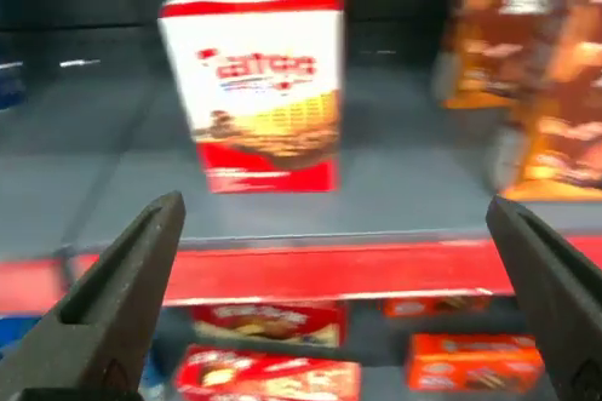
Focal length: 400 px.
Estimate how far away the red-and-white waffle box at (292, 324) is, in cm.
71.8
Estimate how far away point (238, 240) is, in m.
0.31
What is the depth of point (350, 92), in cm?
46.2
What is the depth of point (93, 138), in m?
0.41
